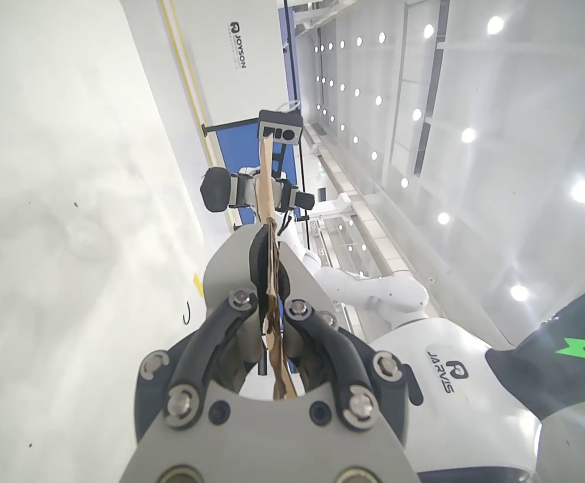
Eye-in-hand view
Please tell me the depth of point column 107, row 136 as seen from the camera. Answer in feet.
Answer: About 1.1 ft
dist point column 218, row 77 to point column 107, row 136, in feet?
Answer: About 8.6 ft
Identify the one closer to the camera: point column 468, row 151 or point column 211, row 30.
Answer: Point column 211, row 30
how far away is point column 211, row 30 from point column 468, row 151
Answer in feet.
Answer: About 13.0 ft
How far back from the lens is point column 218, row 77, in feet?
Answer: About 7.9 ft
How far into the scene is point column 438, row 65, counting from the camera, in feet?
Answer: About 13.0 ft
